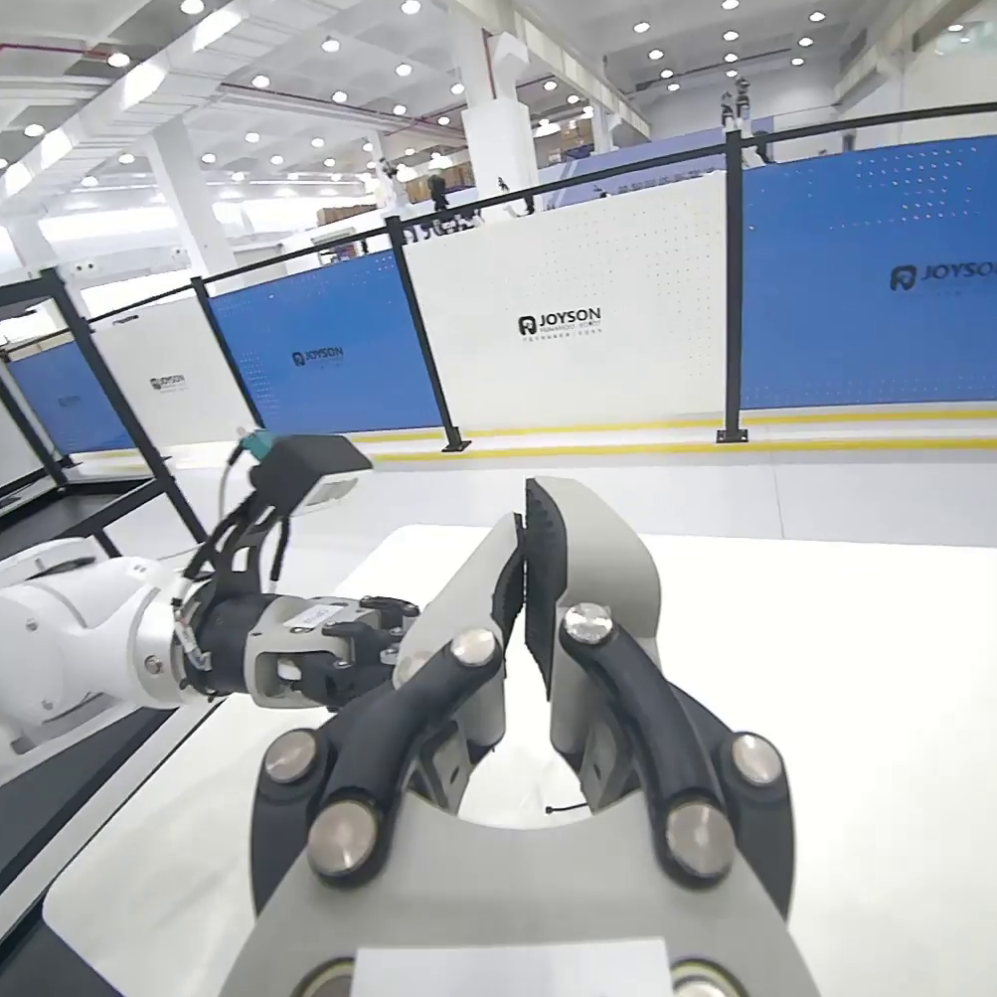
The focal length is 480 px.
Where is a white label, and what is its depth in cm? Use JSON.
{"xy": [516, 974], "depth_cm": 4.8}
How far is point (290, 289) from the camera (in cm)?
214.8
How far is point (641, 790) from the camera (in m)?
0.064
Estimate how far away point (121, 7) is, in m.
2.490
